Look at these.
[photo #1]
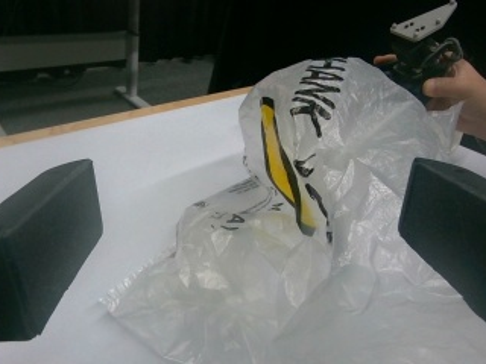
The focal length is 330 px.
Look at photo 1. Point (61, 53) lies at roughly 1.57 metres from the camera.
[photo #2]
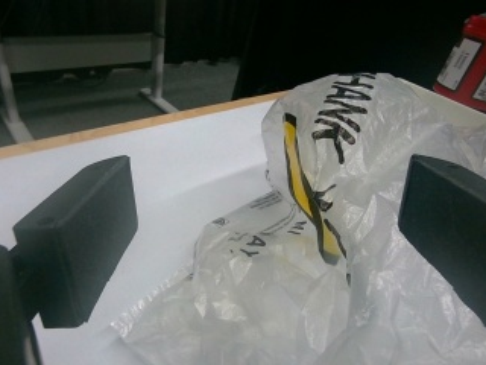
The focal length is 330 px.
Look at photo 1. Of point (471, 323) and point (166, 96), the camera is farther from point (166, 96).
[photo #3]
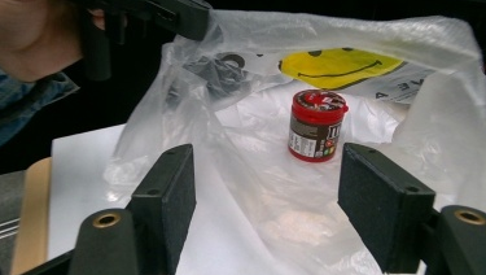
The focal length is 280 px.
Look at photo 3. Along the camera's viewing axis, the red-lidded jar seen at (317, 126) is 0.34 metres out.
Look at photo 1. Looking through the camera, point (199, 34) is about 2.70 metres away.
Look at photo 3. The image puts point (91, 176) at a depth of 0.34 metres.
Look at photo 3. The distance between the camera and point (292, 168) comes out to 0.36 metres.
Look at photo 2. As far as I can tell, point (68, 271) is 0.07 metres from the camera.
